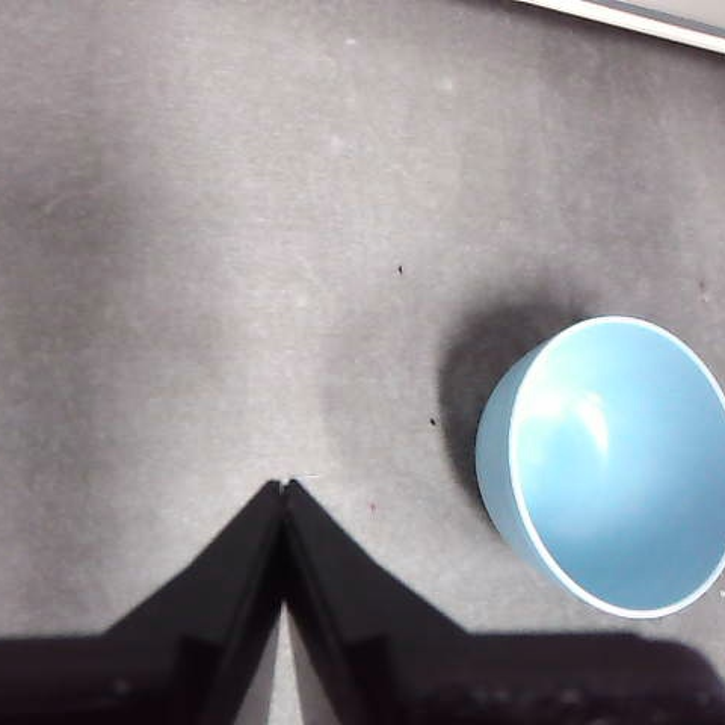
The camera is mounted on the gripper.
Along the tool's pointing axis, how far past the tip is the blue bowl at x=610, y=456?
A: 17.9 cm
B: 9.4 cm
C: 34.2 cm
Answer: A
What's the horizontal offset of the blue bowl at x=610, y=456 from the tool tip in this view?
A: right: 15.8 cm
B: left: 15.8 cm
Answer: A
